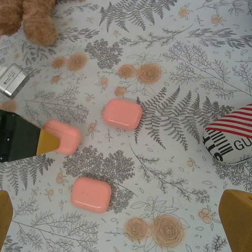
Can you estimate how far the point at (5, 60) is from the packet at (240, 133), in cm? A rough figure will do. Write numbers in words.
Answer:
Forty-eight centimetres
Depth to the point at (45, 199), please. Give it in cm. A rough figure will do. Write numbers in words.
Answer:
Thirty-three centimetres
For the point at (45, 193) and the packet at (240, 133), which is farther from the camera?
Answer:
The point at (45, 193)
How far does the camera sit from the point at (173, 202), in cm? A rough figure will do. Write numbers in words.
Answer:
Twenty-eight centimetres
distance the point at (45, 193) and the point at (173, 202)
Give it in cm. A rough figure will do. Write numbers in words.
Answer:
Twenty centimetres
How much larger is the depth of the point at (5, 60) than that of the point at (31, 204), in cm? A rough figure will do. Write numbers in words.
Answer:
Twelve centimetres
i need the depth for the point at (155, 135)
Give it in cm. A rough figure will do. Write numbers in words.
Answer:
Thirty-one centimetres
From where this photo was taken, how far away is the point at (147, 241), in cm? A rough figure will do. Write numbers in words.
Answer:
Twenty-seven centimetres
